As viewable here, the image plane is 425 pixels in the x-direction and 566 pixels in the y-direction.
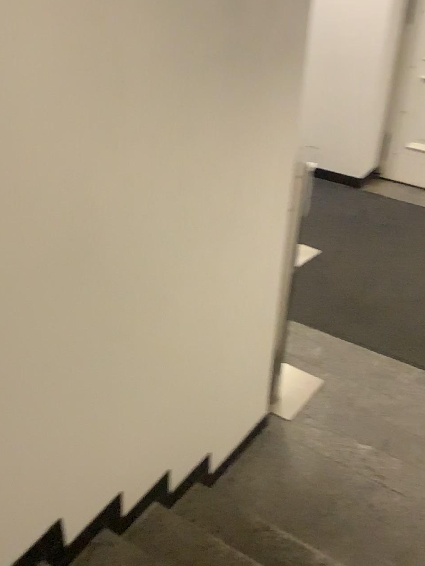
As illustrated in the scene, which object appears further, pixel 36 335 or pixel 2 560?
pixel 2 560

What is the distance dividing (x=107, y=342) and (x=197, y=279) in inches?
18.8

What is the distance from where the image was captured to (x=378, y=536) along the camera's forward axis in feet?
10.1

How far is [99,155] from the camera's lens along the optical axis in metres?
1.81

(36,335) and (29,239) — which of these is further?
(36,335)

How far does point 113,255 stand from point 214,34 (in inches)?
27.7

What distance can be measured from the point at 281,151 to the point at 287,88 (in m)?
0.24

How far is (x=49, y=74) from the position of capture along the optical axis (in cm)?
158

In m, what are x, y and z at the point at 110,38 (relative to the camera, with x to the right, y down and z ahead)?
(-0.25, -0.59, 1.73)

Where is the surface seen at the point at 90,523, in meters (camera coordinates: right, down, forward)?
(-0.41, 0.81, 2.34)

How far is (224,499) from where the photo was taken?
10.2ft

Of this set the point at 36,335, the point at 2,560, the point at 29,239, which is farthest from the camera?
the point at 2,560

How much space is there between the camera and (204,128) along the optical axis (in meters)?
2.18

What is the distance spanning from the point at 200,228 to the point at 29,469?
3.11 feet

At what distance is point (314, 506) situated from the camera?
3195 mm

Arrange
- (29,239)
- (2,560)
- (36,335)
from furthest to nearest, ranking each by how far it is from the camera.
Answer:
(2,560) → (36,335) → (29,239)

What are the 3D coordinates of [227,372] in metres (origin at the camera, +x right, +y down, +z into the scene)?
(0.06, 0.38, 3.02)

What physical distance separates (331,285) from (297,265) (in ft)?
1.07

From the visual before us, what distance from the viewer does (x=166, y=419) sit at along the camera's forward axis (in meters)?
2.70

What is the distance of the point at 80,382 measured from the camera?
82.3 inches

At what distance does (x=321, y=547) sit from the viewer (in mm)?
2983

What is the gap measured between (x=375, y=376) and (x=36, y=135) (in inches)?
112
